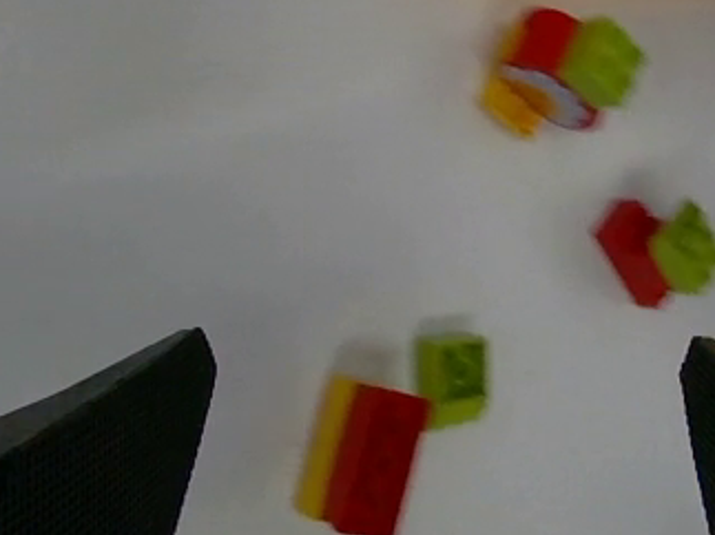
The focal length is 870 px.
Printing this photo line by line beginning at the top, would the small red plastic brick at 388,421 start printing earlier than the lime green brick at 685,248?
no

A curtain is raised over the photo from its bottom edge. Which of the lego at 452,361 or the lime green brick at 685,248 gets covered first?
the lego

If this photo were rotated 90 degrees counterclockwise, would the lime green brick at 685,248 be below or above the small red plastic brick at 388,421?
above

